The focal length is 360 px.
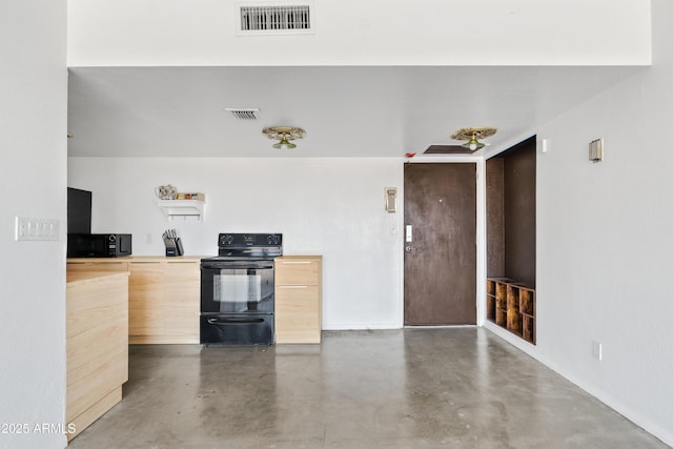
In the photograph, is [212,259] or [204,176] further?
[204,176]

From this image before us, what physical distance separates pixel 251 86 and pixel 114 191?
301 cm

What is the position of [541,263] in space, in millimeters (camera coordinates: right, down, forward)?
(1799, 342, 3139)

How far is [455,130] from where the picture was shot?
10.8 ft

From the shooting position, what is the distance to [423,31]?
1.94 metres

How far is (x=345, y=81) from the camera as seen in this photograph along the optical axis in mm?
2170

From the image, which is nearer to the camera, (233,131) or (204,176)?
(233,131)

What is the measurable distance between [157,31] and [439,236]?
352 centimetres

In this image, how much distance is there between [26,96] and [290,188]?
9.28ft

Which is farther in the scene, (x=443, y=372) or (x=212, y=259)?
(x=212, y=259)

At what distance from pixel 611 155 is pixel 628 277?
78cm

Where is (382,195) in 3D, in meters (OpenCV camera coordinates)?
(0.56, -0.36, 4.33)

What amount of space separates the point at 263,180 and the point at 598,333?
3.52m

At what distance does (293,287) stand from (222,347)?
0.94 metres

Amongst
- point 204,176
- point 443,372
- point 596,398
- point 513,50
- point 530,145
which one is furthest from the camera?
point 204,176

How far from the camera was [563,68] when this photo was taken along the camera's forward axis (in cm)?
201

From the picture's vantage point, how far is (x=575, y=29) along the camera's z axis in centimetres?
195

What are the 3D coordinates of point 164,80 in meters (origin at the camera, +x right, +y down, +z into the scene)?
(-1.03, -0.86, 2.14)

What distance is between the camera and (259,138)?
3504 mm

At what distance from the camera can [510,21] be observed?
194 cm

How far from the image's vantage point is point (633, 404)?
213cm

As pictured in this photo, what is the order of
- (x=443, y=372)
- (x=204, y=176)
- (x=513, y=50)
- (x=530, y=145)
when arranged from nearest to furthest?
(x=513, y=50) → (x=443, y=372) → (x=530, y=145) → (x=204, y=176)

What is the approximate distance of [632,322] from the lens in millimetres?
2131
